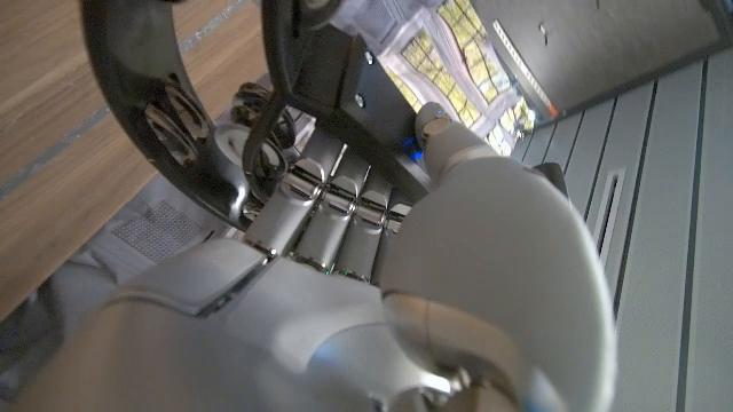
viewer distance to pixel (x=168, y=214) = 56.9 centimetres.
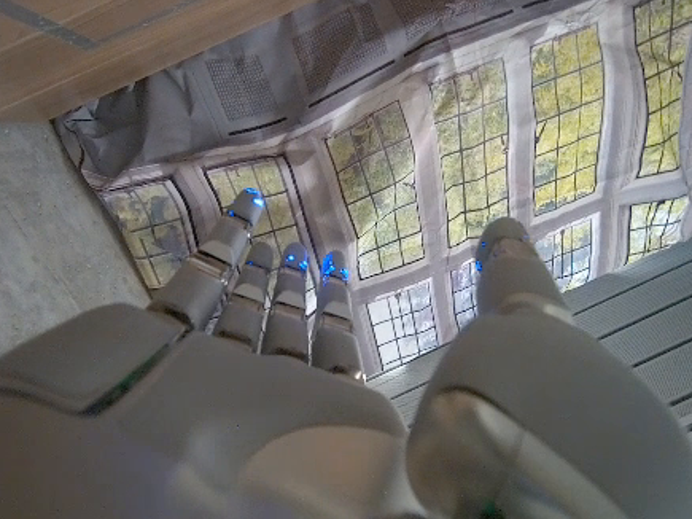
viewer distance to pixel (x=691, y=257) = 207.1 centimetres.
